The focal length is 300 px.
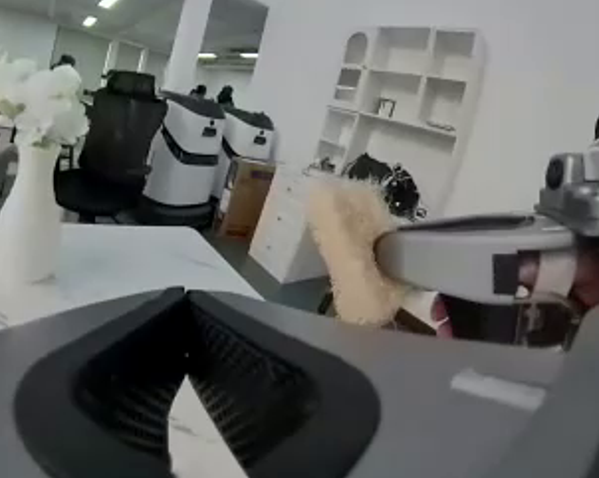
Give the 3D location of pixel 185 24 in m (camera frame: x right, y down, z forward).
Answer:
(-1.026, -2.149, 2.347)

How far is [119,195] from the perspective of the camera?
1.46 metres

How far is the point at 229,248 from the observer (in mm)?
2427

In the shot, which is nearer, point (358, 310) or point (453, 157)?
point (358, 310)

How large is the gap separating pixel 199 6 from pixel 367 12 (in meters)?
1.70

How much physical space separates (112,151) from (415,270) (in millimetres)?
1849

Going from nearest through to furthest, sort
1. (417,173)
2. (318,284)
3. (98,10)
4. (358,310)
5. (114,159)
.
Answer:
(358,310)
(114,159)
(417,173)
(318,284)
(98,10)

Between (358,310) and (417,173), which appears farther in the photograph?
(417,173)

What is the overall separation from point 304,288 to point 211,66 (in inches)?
172.40

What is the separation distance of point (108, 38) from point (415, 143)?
4.97 meters

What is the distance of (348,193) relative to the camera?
18.5cm

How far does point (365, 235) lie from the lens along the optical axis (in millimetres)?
186

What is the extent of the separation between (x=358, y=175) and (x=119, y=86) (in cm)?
165.2

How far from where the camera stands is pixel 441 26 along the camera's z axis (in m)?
1.76

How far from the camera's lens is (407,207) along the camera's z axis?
1.81 m

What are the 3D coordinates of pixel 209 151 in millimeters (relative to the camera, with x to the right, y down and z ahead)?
(-692, -679, 2240)

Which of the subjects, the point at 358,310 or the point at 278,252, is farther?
the point at 278,252

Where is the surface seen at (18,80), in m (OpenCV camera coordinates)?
(-0.310, -0.166, 0.202)

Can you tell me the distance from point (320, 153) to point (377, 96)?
2.090 feet

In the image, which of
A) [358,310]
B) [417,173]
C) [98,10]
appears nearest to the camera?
[358,310]

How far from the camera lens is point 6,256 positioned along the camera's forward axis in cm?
28.8

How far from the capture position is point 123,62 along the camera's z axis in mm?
3859

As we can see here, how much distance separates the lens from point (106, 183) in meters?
1.51
